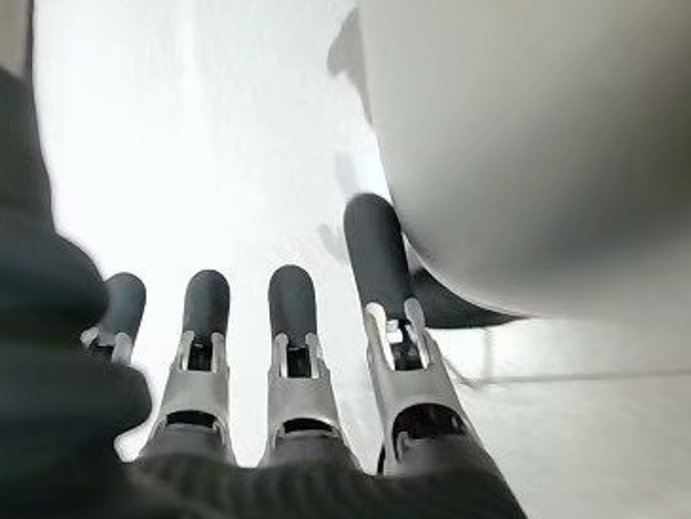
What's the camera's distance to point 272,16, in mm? I'd say 692 millimeters.
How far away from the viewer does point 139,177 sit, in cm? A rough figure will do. The depth is 69 centimeters.
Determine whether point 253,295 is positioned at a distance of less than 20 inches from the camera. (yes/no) no
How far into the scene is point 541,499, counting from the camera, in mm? Looks like 625 millimeters.
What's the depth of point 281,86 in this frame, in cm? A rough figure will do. 68 centimeters, roughly.
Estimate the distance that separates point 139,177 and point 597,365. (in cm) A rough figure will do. Around 51 centimeters.
